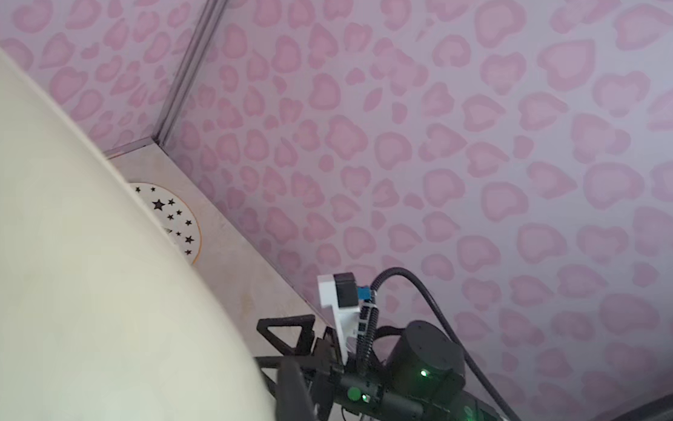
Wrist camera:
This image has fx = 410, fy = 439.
Which sits closer to the camera, the surface at (217, 231) or the surface at (424, 398), in this frame?

the surface at (424, 398)

Out of the surface at (277, 91) and the surface at (575, 29), which one is the farther away?

the surface at (277, 91)

How far away does the surface at (117, 89) sit from the point where this was shot? Report lengths in centimeters.

73.3 cm

Estimate the camera's range to the surface at (524, 30). Report lengths in centimeters.

66.8 cm

Determine the distance from the surface at (217, 231) to the surface at (381, 79). Report lengths in centimeters.

46.2 cm

Give me the range from the camera to the surface at (381, 79). Report lengths in centimeters.

76.3 cm

